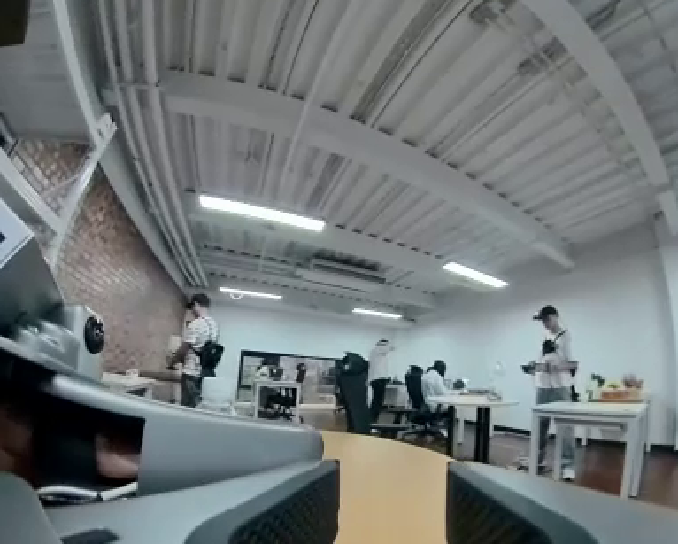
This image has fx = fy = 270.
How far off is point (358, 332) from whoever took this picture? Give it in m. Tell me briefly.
Estimated at 5.16 m.
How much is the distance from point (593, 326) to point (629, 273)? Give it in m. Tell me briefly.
Roughly 0.85 m.
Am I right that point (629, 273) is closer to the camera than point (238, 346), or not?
Yes.
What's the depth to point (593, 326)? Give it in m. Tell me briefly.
2.46 m from the camera.
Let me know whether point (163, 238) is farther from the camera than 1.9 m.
Yes.
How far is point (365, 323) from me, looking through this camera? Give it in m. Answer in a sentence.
Its depth is about 5.23 m.
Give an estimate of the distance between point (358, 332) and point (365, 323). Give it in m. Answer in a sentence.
The distance is about 0.23 m.
